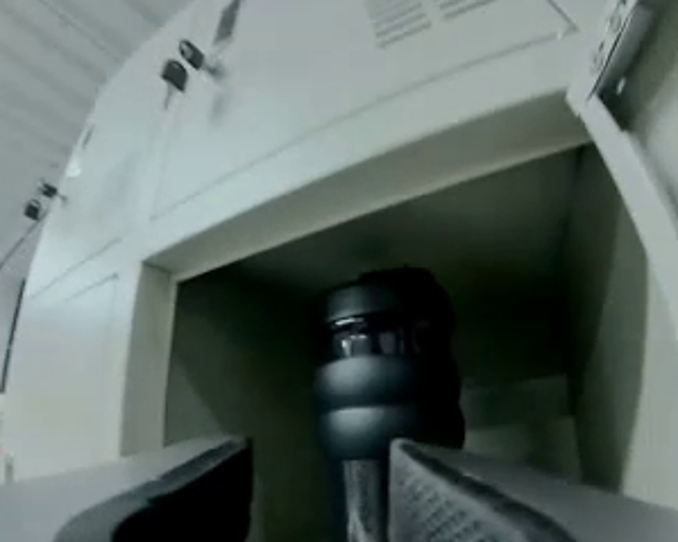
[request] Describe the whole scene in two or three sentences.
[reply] A wrist or gripper camera looks into an open pale locker compartment, with two gripper jaws reaching in from the bottom of the view. A dark, rounded, bottle-like object stands inside between the jaws. Other closed locker doors with keys in them are visible to the left and above.
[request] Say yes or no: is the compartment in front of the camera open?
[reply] Yes, the compartment is open.
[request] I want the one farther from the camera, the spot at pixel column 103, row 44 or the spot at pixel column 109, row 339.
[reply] The spot at pixel column 103, row 44.
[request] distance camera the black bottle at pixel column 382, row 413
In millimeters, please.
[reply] 175 mm.
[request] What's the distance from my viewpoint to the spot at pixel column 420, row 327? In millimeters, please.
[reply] 194 mm.
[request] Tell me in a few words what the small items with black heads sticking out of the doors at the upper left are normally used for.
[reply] Locking and unlocking the doors.
